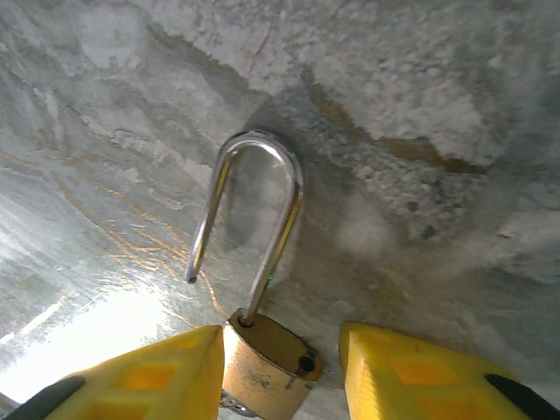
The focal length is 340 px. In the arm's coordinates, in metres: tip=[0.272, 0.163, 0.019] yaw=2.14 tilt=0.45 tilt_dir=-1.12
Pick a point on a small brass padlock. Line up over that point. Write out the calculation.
Small brass padlock: at (267, 363)
Spot straight below the gripper: (285, 339)
Gap right in the image ~ -0.001 m
Gap up in the image ~ -0.004 m
Image right, in the arm's axes = (cos(yaw), sin(yaw)) = (cos(2.14), sin(2.14)) = (-0.539, 0.842)
Image up, in the arm's axes = (-sin(yaw), cos(yaw)) = (-0.842, -0.539)
Move = gap right * image right + gap up * image up = -0.001 * (-0.539, 0.842) + (-0.004) * (-0.842, -0.539) = (0.004, 0.001) m
Target = tip + move = (0.272, 0.163) + (0.004, 0.001) = (0.276, 0.164) m
Distance to move = sqrt(0.004**2 + 0.001**2) = 0.004 m
Lined up to begin with (within 0.02 m)? 0.004 < 0.02, so yes
